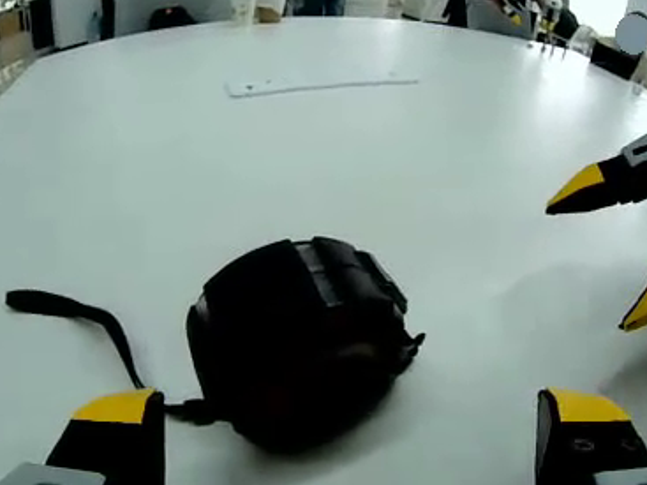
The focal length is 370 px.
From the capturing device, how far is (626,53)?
3.987ft

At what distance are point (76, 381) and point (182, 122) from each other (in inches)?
12.35

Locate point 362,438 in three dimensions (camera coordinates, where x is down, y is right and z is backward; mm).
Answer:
(95, 17, -162)

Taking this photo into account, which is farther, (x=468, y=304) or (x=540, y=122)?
(x=540, y=122)

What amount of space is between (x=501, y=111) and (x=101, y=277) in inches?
21.77

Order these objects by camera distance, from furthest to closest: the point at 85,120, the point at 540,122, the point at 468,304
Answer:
1. the point at 540,122
2. the point at 85,120
3. the point at 468,304

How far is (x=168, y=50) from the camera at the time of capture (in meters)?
0.643

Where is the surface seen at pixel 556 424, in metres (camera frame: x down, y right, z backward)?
(0.052, 0.062, -0.079)

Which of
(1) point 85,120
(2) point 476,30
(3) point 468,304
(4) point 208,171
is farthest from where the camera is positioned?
(2) point 476,30

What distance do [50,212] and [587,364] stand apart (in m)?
0.437

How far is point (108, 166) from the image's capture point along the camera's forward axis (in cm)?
32.0

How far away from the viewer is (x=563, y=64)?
98.3cm

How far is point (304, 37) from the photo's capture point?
728 millimetres

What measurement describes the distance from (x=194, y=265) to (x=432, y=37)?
3.090 ft

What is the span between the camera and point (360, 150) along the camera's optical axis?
14.36 inches

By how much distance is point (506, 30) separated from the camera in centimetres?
122.9

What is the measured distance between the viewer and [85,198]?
28.1cm

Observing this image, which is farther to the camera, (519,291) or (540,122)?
(540,122)

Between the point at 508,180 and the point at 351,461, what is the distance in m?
0.312

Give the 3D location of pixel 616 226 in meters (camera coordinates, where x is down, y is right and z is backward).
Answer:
(-0.013, 0.305, -0.302)

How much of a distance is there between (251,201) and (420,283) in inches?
5.68

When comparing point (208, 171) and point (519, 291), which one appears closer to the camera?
point (519, 291)

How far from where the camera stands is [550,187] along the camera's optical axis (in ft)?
1.129
